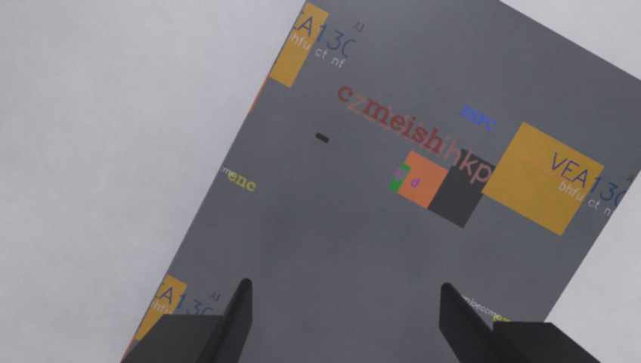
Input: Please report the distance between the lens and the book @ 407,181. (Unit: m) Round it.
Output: I'd say 0.17 m.
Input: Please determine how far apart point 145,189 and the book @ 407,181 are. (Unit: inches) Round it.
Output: My estimate is 5 in.
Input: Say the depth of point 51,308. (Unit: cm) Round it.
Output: 20 cm from the camera.
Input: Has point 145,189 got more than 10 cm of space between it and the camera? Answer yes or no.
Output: Yes.
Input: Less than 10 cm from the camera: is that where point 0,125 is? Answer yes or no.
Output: No.
